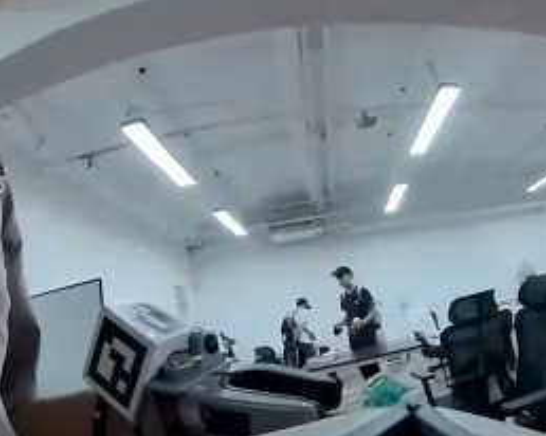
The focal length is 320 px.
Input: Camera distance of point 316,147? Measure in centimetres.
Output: 450.3
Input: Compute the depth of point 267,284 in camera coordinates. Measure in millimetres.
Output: 6025
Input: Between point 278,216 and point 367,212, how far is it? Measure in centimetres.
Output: 165.6
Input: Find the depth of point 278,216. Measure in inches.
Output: 244.5
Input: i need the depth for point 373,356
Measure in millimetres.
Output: 2806
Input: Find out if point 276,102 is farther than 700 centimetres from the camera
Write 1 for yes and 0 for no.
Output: 0
